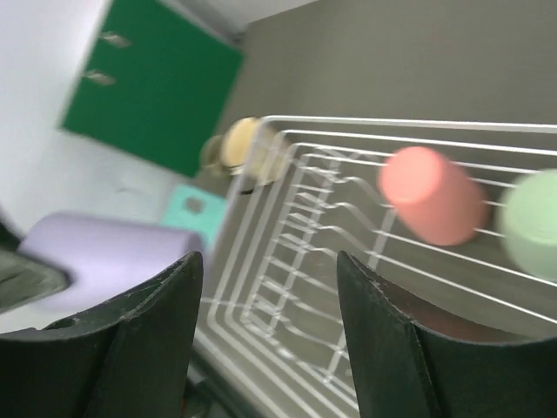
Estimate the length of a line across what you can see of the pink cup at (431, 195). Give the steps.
Actual size: about 6.9 cm
Edges: (404, 223), (460, 167)
Size in the image = sqrt((460 - 404)^2 + (223 - 167)^2) = 79 px
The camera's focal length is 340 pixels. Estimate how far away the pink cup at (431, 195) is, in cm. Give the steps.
Depth = focal length * actual size / size in the image = 340 * 6.9 / 79 = 29.7 cm
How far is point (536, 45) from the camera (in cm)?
36.6
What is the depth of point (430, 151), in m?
0.28
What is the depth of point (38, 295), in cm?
24.7
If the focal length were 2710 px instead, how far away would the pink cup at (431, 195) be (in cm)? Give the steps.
Depth = focal length * actual size / size in the image = 2710 * 6.9 / 79 = 236.7 cm
